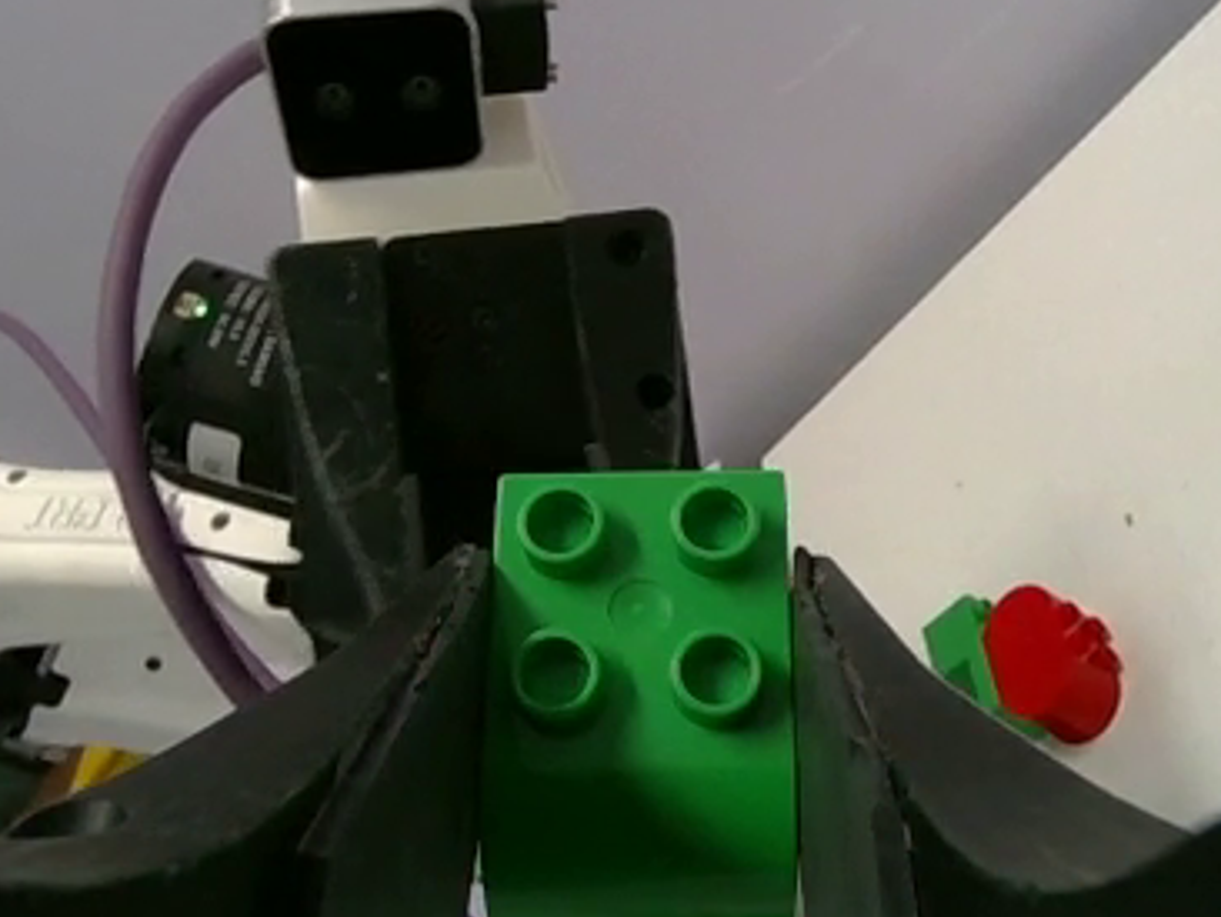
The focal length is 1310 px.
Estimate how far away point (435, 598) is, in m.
0.12
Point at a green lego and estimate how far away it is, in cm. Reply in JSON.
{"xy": [642, 648], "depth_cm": 13.3}
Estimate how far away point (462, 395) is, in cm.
27.2
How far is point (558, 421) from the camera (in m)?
0.28
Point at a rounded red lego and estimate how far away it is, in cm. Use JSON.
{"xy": [1055, 665], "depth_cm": 52.3}
